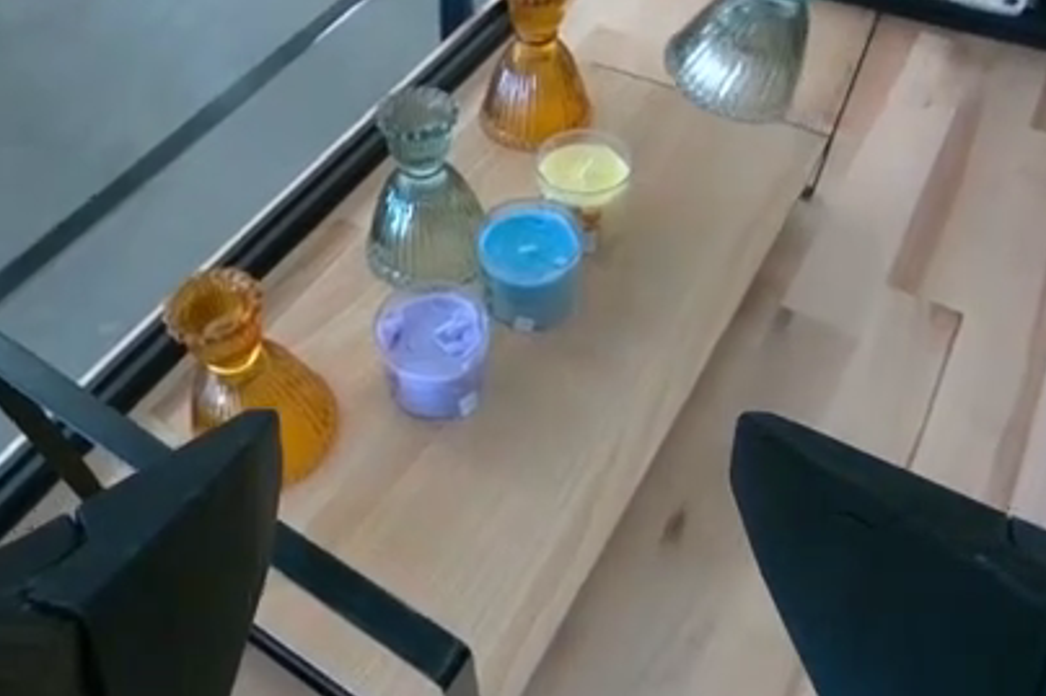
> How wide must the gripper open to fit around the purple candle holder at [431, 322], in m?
Around 0.05 metres, I'd say.
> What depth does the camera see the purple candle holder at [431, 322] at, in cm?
Around 38 centimetres.
